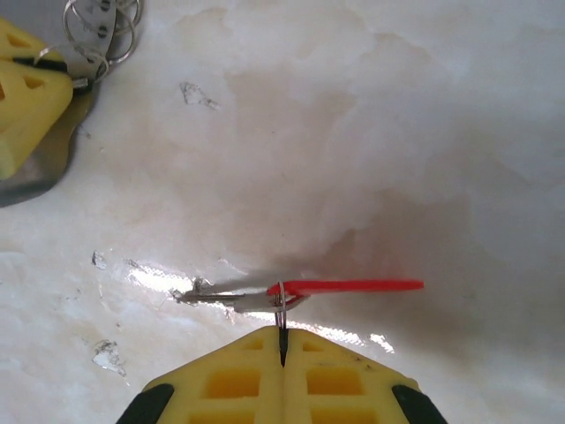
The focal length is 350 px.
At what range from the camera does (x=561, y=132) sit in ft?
0.339

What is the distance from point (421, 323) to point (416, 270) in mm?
19

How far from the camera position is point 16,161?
110 millimetres

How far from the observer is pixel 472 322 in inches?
4.54

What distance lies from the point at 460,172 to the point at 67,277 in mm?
158

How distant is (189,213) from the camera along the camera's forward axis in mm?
131

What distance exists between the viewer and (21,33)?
0.360 ft

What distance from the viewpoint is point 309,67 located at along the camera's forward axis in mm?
116

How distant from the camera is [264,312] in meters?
0.130

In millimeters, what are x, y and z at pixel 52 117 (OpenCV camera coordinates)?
(-79, -34, 118)

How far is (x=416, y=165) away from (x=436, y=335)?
0.058 m

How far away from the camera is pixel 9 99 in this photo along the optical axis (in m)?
0.101

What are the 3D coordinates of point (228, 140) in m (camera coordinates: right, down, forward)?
(-0.020, -0.027, 0.125)

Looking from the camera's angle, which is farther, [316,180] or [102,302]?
[102,302]

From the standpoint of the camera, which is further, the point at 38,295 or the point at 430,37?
the point at 38,295

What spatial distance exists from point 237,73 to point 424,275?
0.094 m

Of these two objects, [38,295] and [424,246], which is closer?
[424,246]
